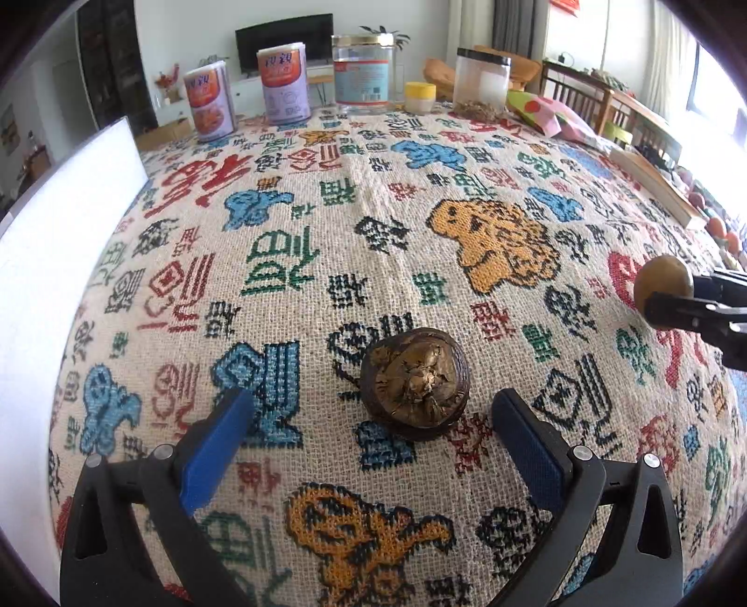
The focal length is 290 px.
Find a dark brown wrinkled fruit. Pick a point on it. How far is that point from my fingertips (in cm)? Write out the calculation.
Where the fingertips would meet: pixel (369, 384), depth: about 13.1 cm
Dark brown wrinkled fruit: pixel (413, 374), depth: about 9.1 cm
Ahead = object depth - fingertip depth = 9.1 - 13.1 = -4.0 cm
Right of the fingertips: about 1.5 cm
Down from the fingertips: about -1.4 cm
Total distance = sqrt(ahead^2 + right^2 + down^2) = sqrt((-4.0)^2 + 1.5^2 + (-1.4)^2) = 4.5 cm
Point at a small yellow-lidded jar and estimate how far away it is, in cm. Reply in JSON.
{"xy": [419, 93], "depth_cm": 32.4}
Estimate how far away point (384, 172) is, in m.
0.225
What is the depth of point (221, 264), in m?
0.163
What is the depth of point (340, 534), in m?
0.081
